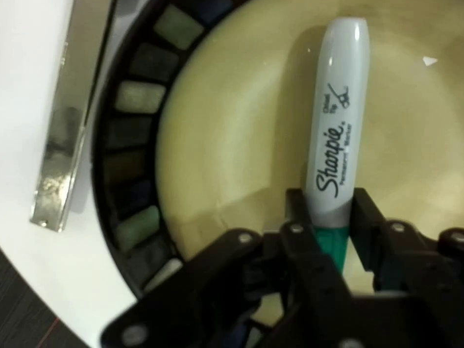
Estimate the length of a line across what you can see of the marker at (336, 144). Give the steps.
True span: about 2.0 cm
Edges: (310, 142), (359, 147)
Span in the image = sqrt((359 - 310)^2 + (147 - 142)^2) = 49 px
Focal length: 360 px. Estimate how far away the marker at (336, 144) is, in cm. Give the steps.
Distance from the camera = focal length * true span / span in the image = 360 * 2.0 / 49 = 14.7 cm
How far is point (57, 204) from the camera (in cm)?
18.3
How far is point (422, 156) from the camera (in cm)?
16.6
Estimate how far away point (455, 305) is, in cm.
8.2
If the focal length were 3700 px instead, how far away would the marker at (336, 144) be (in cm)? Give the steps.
Distance from the camera = focal length * true span / span in the image = 3700 * 2.0 / 49 = 151.0 cm
